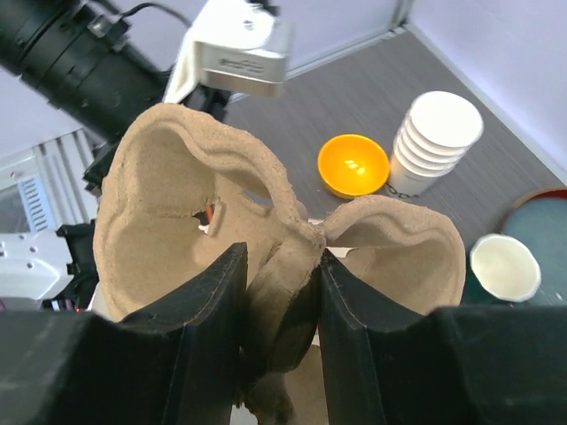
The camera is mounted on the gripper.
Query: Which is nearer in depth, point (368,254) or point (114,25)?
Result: point (368,254)
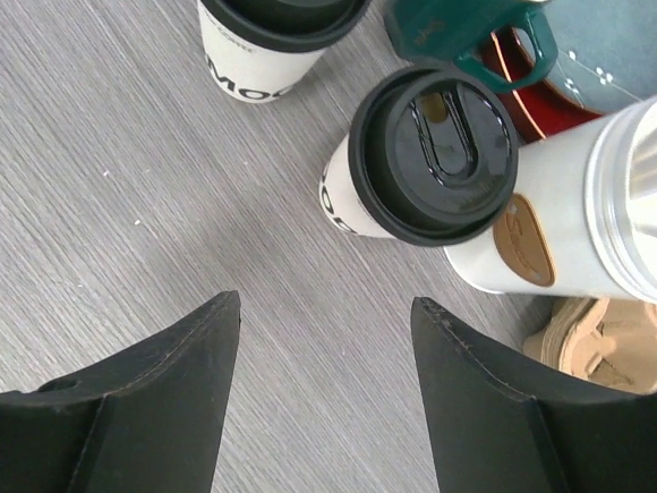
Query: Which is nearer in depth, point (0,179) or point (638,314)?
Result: point (0,179)
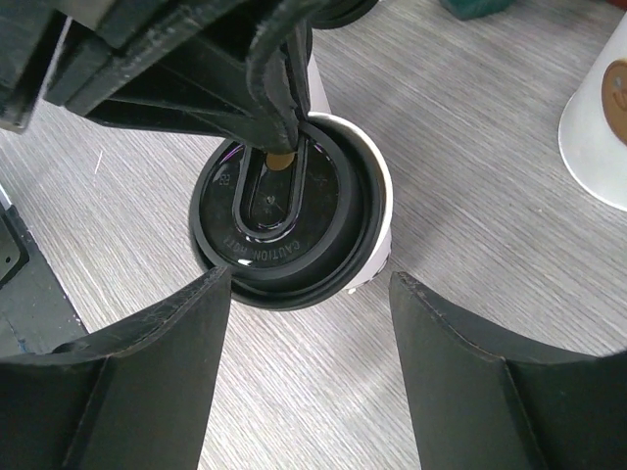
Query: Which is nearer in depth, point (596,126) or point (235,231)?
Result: point (235,231)
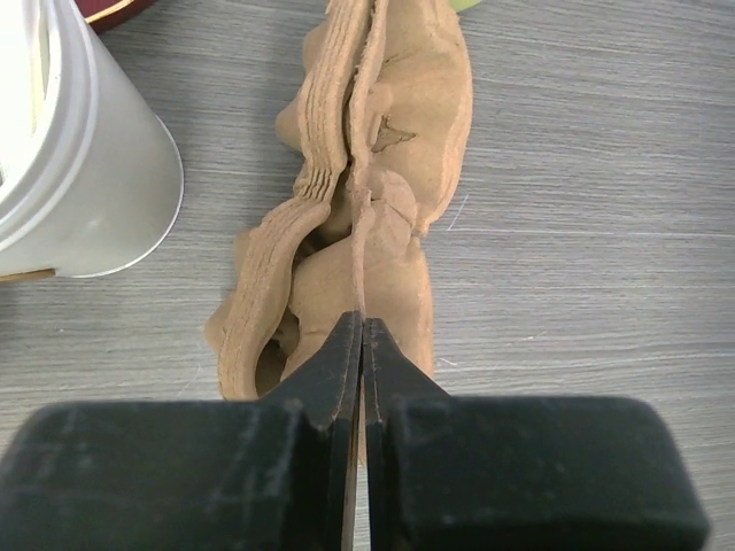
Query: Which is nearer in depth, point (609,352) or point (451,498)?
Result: point (451,498)
